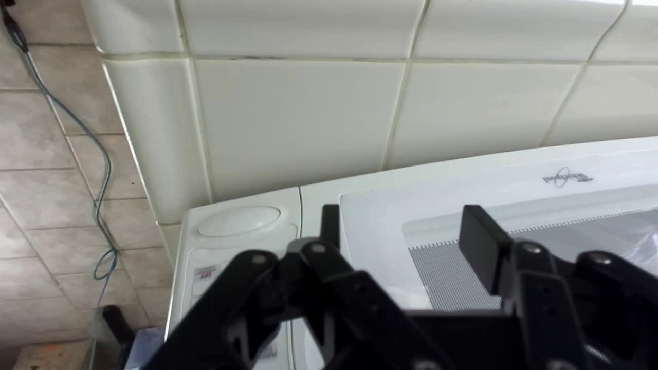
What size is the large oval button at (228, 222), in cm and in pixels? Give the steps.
True size ≈ 6.5 cm
Opposite edges: (197, 227), (280, 214)
Size in the image = √((280 − 197)² + (227 − 214)²) = 84 px
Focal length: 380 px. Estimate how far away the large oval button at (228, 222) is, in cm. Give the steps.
Distance = focal length × true size ÷ size in the image = 380 × 6.5 ÷ 84 = 29.4 cm
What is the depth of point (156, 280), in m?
1.817
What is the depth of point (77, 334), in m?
2.002
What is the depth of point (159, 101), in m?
0.259
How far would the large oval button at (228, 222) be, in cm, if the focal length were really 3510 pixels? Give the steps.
Distance = focal length × true size ÷ size in the image = 3510 × 6.5 ÷ 84 = 271.6 cm
